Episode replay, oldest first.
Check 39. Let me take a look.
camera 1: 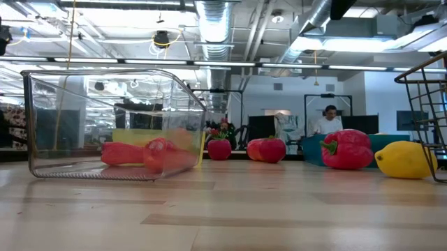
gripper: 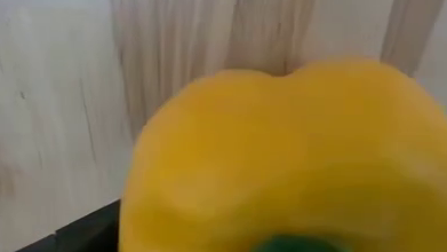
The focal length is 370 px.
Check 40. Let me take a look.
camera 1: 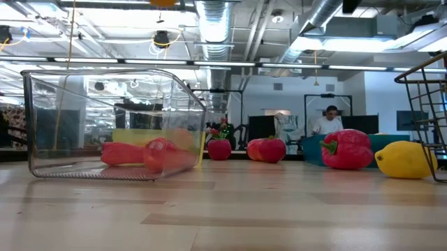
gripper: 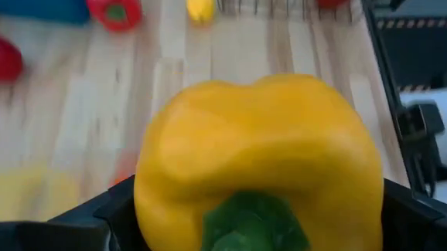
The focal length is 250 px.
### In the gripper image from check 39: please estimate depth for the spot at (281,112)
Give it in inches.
2.8 in.

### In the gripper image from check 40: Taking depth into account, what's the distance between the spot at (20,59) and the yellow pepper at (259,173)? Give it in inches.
17.5 in.

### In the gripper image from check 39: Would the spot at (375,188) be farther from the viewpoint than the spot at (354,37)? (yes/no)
No.

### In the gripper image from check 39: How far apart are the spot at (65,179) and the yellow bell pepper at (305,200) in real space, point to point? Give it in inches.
4.3 in.

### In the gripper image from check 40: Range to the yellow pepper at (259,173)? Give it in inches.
2.5 in.

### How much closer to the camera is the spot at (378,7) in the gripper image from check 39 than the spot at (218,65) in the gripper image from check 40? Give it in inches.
11.3 in.

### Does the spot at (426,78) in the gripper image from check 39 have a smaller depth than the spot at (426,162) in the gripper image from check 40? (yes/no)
Yes.

